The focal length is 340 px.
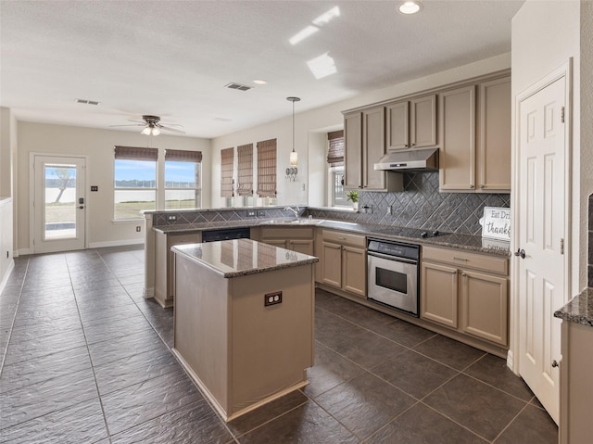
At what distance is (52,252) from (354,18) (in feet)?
24.5

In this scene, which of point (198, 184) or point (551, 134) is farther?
point (198, 184)

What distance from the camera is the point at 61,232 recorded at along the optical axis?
289 inches

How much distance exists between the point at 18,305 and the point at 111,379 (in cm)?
240

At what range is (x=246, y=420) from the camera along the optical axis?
2027 mm

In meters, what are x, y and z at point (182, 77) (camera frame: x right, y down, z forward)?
(-1.40, -1.77, 4.16)

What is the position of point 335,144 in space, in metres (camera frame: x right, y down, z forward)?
(0.66, -1.30, 5.66)

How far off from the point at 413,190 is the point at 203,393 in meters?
3.18

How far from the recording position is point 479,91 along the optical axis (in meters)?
3.20

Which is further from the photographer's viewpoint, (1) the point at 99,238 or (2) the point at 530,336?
(1) the point at 99,238

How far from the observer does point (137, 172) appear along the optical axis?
27.1 feet

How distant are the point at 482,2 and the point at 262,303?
2.66m

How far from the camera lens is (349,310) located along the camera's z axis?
3.87 meters

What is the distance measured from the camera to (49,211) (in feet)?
23.7

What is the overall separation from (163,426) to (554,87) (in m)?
2.96

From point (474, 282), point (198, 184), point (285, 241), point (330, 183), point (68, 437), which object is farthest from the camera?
point (198, 184)

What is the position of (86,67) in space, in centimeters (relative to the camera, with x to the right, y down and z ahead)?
(-234, -173, 379)

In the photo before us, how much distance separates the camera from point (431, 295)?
10.8ft

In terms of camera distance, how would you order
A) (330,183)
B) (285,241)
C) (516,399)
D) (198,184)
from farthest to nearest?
(198,184) > (330,183) > (285,241) > (516,399)

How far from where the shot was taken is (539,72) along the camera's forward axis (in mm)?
2135

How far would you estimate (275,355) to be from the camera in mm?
2227

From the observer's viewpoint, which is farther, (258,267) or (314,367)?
(314,367)

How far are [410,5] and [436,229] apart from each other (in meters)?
2.33
